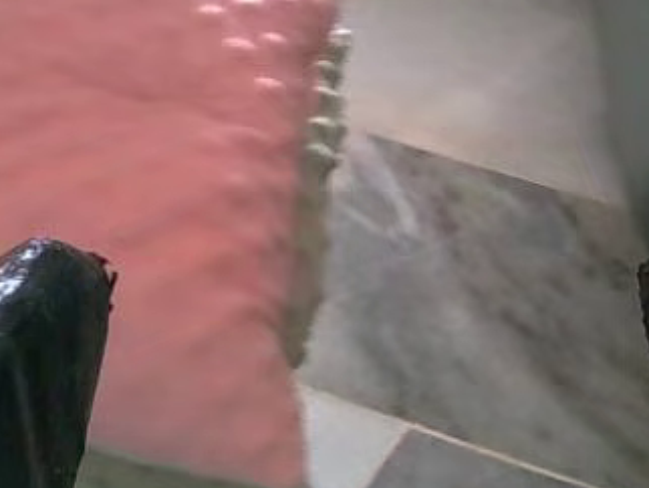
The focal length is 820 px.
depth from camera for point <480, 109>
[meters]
0.932m
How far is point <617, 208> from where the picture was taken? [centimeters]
84.9cm
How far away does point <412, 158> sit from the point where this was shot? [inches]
34.7in
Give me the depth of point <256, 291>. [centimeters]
27.4cm
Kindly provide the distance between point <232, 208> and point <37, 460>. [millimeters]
204mm
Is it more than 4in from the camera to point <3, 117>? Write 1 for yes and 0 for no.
1
